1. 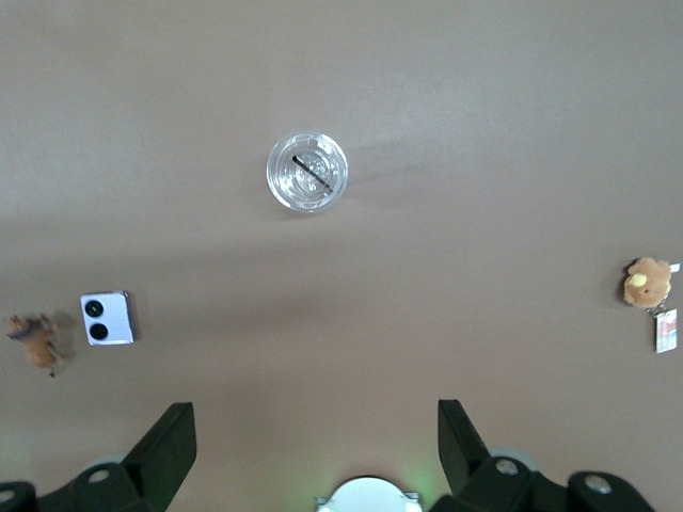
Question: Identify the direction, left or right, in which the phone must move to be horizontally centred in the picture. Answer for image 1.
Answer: Right.

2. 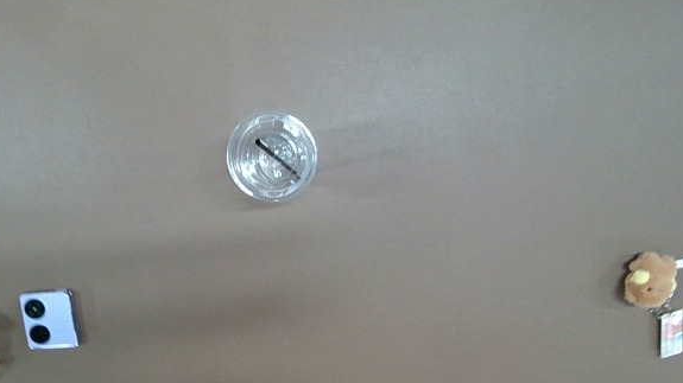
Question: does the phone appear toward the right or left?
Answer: Left.

